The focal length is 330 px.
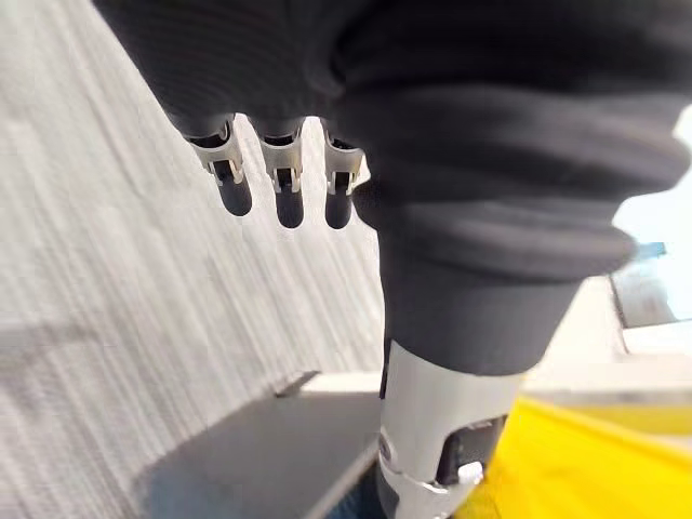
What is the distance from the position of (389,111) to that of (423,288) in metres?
0.031

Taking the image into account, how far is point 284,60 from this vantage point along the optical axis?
6.5 centimetres

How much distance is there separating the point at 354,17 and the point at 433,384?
6.7 cm

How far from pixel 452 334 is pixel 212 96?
8.4 centimetres

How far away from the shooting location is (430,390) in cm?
7.1

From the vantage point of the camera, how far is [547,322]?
61 mm

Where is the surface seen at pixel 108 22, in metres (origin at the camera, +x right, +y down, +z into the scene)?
(-0.048, -0.049, 0.064)

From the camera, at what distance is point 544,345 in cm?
6.4

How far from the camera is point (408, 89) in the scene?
0.156 ft

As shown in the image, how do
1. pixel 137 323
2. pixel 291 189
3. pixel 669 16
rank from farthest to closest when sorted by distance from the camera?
pixel 137 323
pixel 291 189
pixel 669 16

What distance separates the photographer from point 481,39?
0.133 ft

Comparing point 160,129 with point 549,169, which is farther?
point 160,129

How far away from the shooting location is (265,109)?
93 mm

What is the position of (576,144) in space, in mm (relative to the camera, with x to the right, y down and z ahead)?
(30, -17, 44)

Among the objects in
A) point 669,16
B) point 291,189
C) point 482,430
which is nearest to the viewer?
point 669,16

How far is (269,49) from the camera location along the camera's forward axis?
0.199ft

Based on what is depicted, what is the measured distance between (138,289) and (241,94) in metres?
0.534

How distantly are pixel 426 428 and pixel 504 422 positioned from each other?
0.018 metres

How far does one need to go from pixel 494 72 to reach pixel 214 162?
0.138m

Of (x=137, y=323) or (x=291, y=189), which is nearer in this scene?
(x=291, y=189)

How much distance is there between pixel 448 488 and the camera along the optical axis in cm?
8.4

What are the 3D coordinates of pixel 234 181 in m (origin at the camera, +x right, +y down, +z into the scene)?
(-0.059, -0.044, 0.162)

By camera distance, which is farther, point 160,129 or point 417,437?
point 160,129
